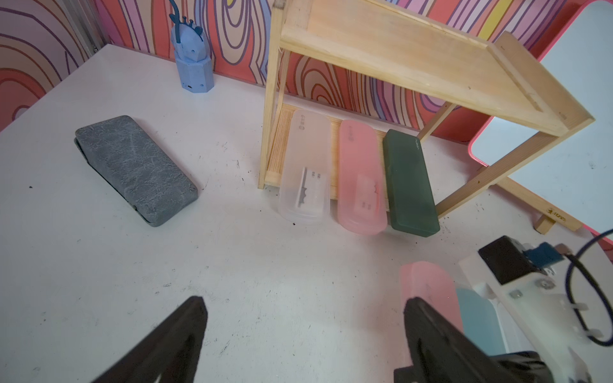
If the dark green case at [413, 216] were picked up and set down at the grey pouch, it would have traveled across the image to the left.
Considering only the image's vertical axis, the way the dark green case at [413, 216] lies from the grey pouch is down.
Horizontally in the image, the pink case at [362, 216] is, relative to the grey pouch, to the right.
